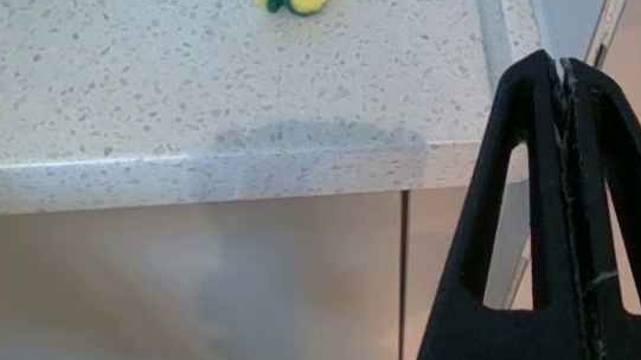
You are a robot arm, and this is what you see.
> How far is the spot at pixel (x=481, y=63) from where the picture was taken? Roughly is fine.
35 centimetres
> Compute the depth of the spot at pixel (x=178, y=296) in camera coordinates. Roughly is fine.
46 centimetres
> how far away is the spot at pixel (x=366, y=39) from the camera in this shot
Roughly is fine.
36 centimetres
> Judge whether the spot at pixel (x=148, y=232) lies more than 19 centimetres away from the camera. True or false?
true
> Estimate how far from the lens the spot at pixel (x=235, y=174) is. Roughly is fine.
34 centimetres
